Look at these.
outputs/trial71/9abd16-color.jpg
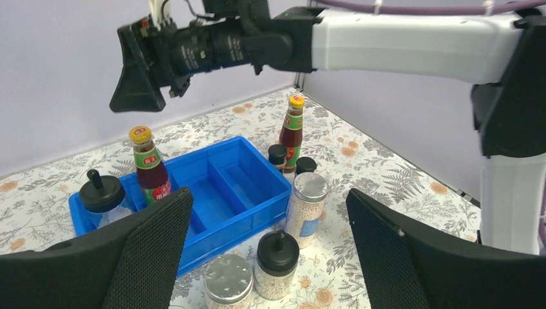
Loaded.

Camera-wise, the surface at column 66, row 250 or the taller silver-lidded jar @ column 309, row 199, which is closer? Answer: The surface at column 66, row 250 is closer.
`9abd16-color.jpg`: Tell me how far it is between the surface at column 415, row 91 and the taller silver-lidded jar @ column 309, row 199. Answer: Straight line: 51.5 centimetres.
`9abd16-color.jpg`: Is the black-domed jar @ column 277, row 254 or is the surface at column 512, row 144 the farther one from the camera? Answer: That would be the black-domed jar @ column 277, row 254.
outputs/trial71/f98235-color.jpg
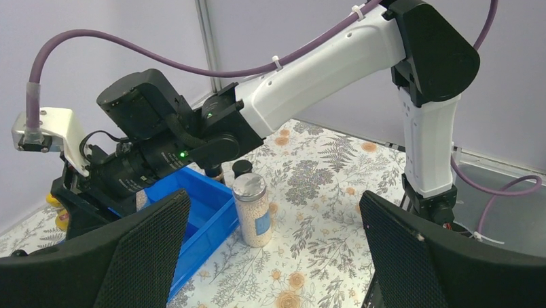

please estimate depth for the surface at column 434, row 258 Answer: 7.8 centimetres.
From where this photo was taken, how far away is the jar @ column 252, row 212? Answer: Around 50.2 centimetres.
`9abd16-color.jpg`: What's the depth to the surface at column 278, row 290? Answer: Approximately 43.3 centimetres.
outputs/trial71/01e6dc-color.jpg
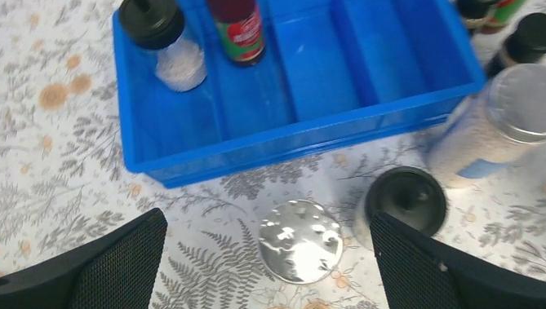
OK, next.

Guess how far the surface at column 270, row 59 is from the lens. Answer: Close to 44.8 centimetres.
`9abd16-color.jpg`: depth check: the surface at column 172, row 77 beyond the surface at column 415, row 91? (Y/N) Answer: N
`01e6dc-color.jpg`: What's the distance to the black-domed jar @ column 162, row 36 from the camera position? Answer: Close to 35.3 centimetres.
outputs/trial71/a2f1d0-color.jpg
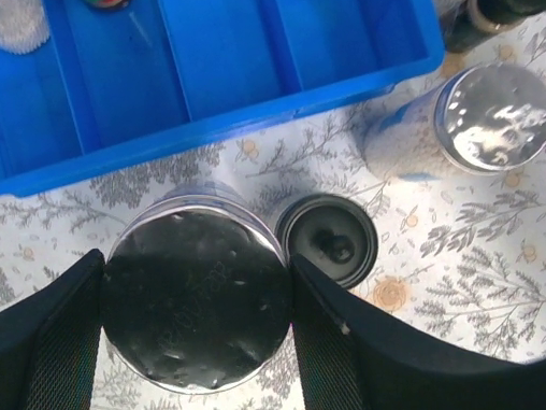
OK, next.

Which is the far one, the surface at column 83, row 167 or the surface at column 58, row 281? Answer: That's the surface at column 83, row 167.
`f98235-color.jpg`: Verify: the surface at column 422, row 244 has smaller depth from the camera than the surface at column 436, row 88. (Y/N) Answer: Y
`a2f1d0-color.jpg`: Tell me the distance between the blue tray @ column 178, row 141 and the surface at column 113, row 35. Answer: Close to 14.6 centimetres.
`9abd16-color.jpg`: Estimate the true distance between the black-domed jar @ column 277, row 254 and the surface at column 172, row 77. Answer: ~27.7 centimetres
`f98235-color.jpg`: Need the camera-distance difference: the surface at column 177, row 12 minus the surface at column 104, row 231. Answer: The surface at column 177, row 12 is 77.8 centimetres farther back.
